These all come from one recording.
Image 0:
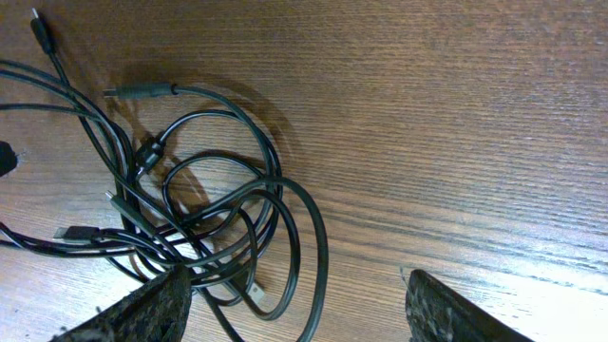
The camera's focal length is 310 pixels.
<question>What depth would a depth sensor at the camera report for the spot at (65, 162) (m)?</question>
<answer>Close to 0.227m.</answer>
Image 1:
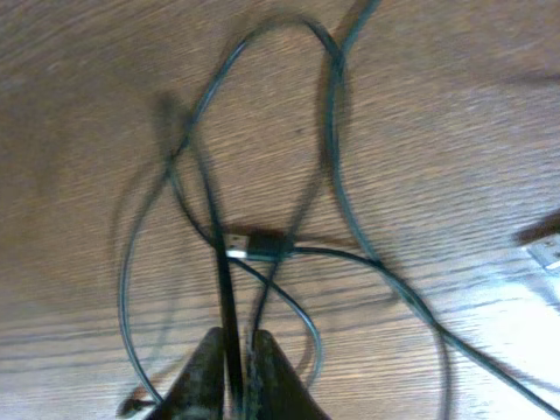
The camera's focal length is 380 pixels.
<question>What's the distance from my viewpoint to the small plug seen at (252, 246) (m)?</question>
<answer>Somewhere near 0.193m.</answer>
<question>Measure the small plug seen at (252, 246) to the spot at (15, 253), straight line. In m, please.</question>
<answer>About 0.154m.</answer>
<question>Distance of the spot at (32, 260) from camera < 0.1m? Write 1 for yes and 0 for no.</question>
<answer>0</answer>
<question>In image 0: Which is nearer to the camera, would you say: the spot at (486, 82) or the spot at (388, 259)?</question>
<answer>The spot at (486, 82) is closest.</answer>
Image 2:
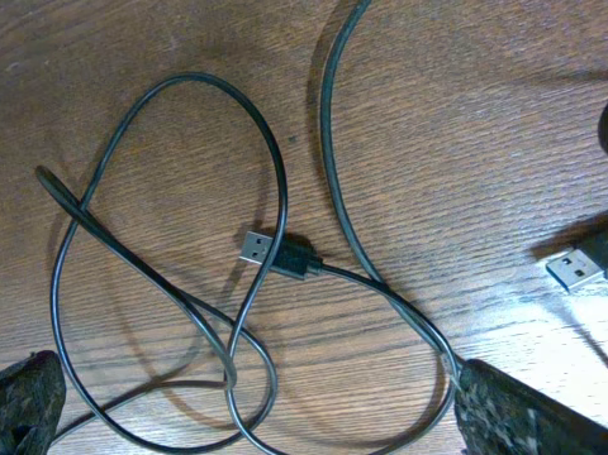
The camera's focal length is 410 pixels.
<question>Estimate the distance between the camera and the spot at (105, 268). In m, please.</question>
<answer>The depth is 0.195m.</answer>
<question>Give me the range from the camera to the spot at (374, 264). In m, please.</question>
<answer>About 0.177m.</answer>
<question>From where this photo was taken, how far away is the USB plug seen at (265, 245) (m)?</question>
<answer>0.175m, roughly.</answer>
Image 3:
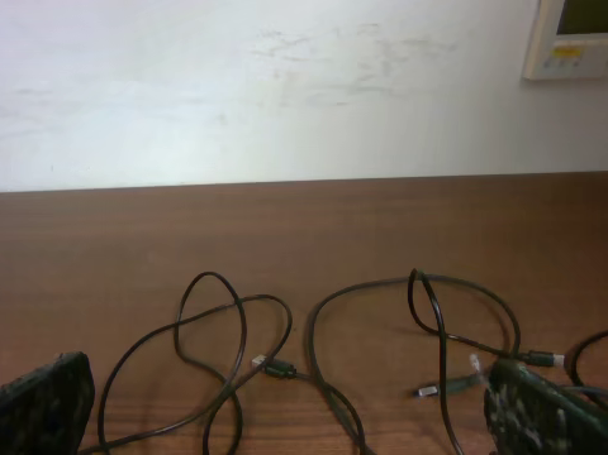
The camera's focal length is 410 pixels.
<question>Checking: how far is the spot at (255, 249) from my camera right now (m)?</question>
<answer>Around 0.462m.</answer>
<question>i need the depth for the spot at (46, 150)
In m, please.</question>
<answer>It's about 0.587m away.</answer>
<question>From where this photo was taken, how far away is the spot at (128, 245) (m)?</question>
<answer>Somewhere near 0.472m.</answer>
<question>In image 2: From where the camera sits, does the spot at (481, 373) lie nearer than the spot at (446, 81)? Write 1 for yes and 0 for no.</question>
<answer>1</answer>
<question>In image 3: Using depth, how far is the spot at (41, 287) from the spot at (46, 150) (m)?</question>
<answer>0.277m</answer>
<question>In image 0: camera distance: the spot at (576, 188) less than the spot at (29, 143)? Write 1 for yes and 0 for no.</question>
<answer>1</answer>
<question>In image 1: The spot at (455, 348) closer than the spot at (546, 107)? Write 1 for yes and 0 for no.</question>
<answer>0</answer>
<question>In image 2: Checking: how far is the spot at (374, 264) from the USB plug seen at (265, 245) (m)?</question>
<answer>Just about 0.047m.</answer>
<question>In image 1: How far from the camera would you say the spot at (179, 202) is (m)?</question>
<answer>Its depth is about 0.195m.</answer>
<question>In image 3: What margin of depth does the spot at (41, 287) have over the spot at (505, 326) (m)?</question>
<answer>Looks like 0.054m.</answer>
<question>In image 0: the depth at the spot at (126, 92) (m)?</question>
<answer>Estimated at 0.192m.</answer>
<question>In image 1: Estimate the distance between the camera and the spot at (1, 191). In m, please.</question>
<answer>The camera is 0.212m from the spot at (1, 191).</answer>
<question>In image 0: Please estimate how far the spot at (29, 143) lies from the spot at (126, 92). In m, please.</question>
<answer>roughly 0.112m</answer>
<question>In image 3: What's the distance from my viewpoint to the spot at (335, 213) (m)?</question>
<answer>Somewhere near 0.534m.</answer>
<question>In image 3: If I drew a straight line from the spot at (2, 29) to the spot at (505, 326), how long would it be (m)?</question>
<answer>Roughly 0.670m in a straight line.</answer>
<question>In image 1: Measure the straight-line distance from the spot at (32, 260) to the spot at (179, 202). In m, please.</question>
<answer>They're about 0.110m apart.</answer>
